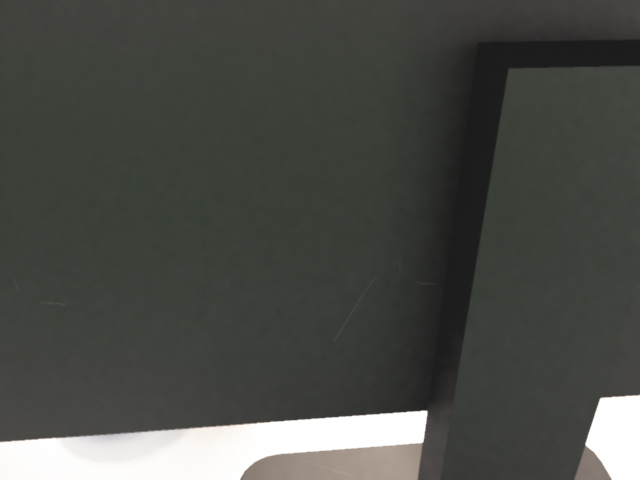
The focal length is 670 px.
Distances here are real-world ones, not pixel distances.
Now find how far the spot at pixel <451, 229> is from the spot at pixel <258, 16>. 9 cm
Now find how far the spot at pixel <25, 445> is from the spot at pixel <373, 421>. 22 cm
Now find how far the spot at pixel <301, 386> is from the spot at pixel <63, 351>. 9 cm
